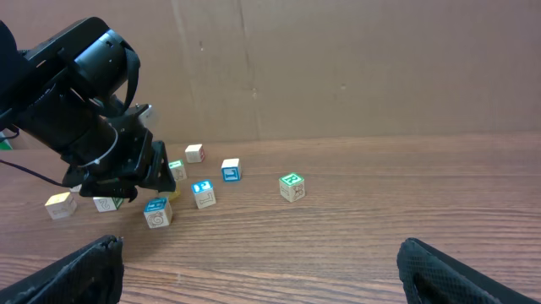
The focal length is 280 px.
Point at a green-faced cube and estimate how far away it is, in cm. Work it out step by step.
Position in the image: (292, 181)
Edge pixels: (287, 175), (298, 199)
Size in the image = √((298 - 287)² + (199 - 175)²) = 26 px
Actual size ≈ 4.1 cm
Distance from the camera = focal length · actual size / size in the image = 280 · 4.1 / 26 = 44.2 cm
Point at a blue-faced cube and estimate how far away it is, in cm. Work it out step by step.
Position in the image: (232, 170)
Edge pixels: (231, 159), (231, 181)
Size in the image = 181 - 159 = 22 px
Actual size ≈ 4.0 cm
Distance from the camera = focal length · actual size / size in the image = 280 · 4.0 / 22 = 50.9 cm
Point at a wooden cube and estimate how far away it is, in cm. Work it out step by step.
Position in the image: (158, 211)
Edge pixels: (153, 199), (162, 225)
Size in the image = √((162 - 153)² + (225 - 199)²) = 28 px
Actual size ≈ 4.0 cm
Distance from the camera = focal length · actual size / size in the image = 280 · 4.0 / 28 = 40.0 cm
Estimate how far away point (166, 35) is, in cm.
58.9
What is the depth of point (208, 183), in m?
0.443
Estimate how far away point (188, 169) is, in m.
0.566
